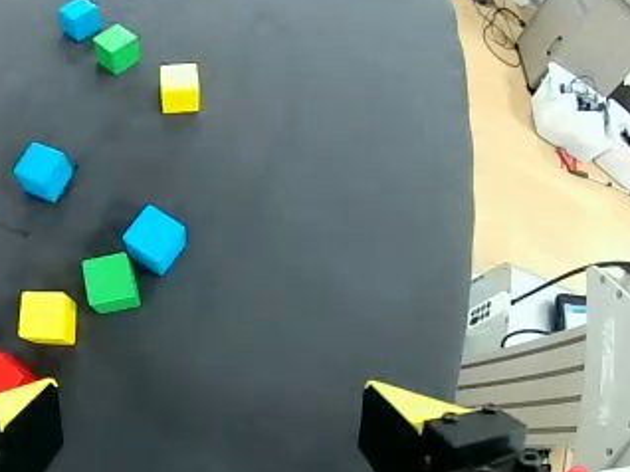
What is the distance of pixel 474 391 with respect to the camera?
65.7 centimetres

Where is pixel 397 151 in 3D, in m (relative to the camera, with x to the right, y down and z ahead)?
(0.076, -0.074, 0.367)

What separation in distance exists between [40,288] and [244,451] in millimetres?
180

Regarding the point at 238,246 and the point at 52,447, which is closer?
the point at 52,447

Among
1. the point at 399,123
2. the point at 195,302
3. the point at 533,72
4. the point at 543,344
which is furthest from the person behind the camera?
the point at 533,72

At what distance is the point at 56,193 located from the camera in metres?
0.261

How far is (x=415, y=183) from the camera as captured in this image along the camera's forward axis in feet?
1.175

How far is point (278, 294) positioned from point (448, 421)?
0.704ft

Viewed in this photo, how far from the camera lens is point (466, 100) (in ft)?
1.395

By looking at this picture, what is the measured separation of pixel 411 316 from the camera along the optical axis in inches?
12.22

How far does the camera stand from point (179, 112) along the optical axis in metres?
0.321

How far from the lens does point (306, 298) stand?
29.3 centimetres

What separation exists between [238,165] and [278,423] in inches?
7.61

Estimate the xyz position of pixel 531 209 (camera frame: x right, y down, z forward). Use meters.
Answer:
(0.843, -0.097, 1.445)

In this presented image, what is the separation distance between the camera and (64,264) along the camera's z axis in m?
0.253

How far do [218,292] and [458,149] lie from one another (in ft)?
0.875

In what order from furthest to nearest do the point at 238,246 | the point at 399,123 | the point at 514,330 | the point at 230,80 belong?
the point at 514,330 → the point at 399,123 → the point at 230,80 → the point at 238,246

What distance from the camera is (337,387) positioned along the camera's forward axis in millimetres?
275

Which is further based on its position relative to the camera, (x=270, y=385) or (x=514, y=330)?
(x=514, y=330)

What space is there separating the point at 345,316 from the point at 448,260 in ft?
0.348

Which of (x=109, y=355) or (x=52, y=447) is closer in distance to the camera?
(x=52, y=447)

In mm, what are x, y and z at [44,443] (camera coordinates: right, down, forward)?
(-64, 54, 79)

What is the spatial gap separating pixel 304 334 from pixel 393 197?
0.138m
